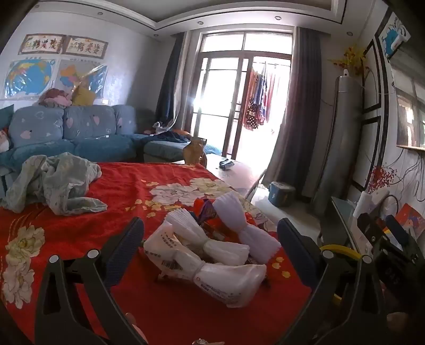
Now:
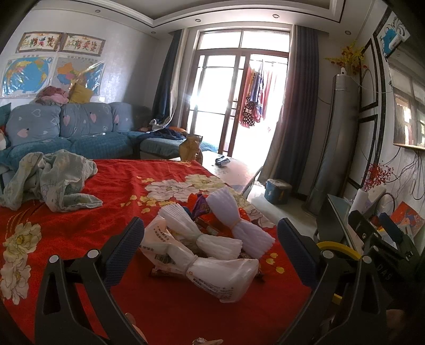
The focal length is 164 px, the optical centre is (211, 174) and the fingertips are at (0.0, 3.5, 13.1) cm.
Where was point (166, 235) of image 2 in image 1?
[173, 241]
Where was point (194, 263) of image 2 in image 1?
[201, 269]
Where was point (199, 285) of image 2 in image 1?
[206, 291]
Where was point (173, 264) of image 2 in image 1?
[180, 270]
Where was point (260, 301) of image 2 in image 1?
[266, 306]
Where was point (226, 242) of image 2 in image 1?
[233, 247]
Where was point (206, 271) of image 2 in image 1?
[213, 276]
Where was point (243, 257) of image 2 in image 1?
[250, 262]
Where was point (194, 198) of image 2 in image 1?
[200, 202]
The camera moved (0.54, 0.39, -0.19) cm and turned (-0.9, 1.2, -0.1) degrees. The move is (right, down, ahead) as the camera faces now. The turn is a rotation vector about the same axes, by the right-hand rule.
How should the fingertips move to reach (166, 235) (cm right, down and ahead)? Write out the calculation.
Same point in image 1: (173, 241)
Lens distortion: small
Corrected for the turn = (173, 241) rotated by (0.9, -1.2, 0.1) degrees = (169, 238)
Parallax in x = 169 - 166 = 3 px, too small to triangulate
Estimated depth ~ 19.6 cm
Right of the camera ~ -5.9 cm
Down from the camera ~ 8.0 cm
From the fingertips = (right, down, depth) - fingertips = (-5.9, 8.0, 19.6) - (0.0, 3.5, 13.1) = (-5.9, 4.5, 6.5) cm
Would the fingertips close on that exact spot? no
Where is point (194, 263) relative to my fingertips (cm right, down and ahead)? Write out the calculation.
Same point in image 1: (201, 269)
Lens distortion: too large to triangulate
Estimated depth ~ 18.4 cm
Right of the camera ~ -2.2 cm
Down from the camera ~ 11.3 cm
From the fingertips = (right, down, depth) - fingertips = (-2.2, 11.3, 18.4) - (0.0, 3.5, 13.1) = (-2.2, 7.8, 5.3) cm
Would the fingertips close on that exact spot? no
